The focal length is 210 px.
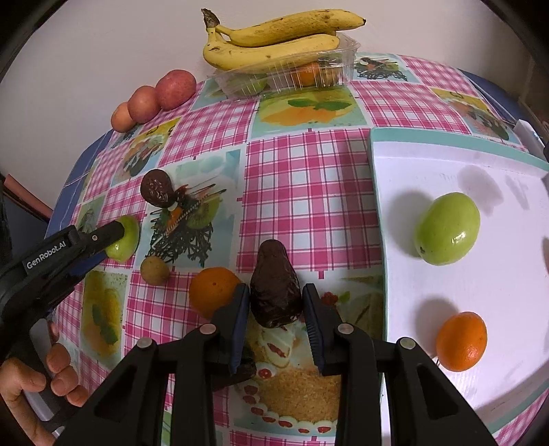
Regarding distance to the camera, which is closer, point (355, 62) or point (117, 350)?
point (117, 350)

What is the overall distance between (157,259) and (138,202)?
0.107m

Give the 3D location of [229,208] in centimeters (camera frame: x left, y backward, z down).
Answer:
(3.7, -17.3, -2.3)

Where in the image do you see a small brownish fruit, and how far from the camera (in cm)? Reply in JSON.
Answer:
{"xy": [155, 270], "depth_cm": 14.9}

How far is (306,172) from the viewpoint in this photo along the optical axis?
6.41 inches

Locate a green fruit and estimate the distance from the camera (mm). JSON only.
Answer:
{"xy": [446, 228], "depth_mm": 84}

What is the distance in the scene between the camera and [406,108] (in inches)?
6.29

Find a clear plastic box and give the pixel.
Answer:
[292,74]

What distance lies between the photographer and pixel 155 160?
0.766ft

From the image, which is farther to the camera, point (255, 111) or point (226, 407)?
point (255, 111)

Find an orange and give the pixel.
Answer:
[462,341]

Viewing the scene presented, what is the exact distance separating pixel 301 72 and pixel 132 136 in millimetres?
332

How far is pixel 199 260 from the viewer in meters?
0.162

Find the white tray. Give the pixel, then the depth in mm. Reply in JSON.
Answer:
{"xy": [446, 165], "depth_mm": 126}

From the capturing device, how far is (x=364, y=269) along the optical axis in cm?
12.6

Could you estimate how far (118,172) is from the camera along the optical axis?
0.262 meters

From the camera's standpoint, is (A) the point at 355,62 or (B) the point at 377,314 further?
(A) the point at 355,62

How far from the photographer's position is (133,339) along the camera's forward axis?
0.493 feet

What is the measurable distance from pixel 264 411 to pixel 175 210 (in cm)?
19.0

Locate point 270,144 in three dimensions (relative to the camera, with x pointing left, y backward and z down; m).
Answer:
(0.003, -0.183, -0.084)

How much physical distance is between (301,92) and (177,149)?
0.168 meters

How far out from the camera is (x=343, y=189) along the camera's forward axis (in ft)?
0.491
